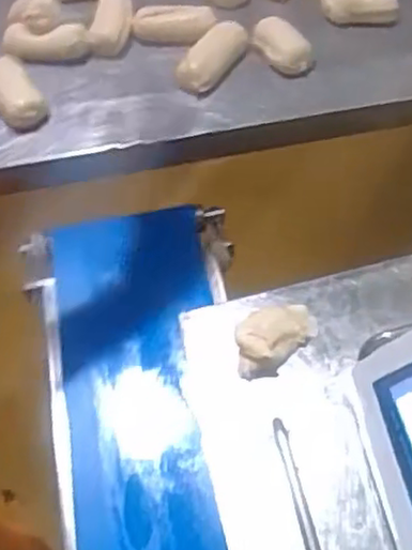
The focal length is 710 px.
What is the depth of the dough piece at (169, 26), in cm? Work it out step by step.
Edge pixels: (132, 23), (215, 23)
Actual size ≈ 9.9 cm
Size in pixels = 215 − 132 = 83 px
Depth = focal length × actual size ÷ size in pixels = 710 × 9.9 ÷ 83 = 84.7 cm
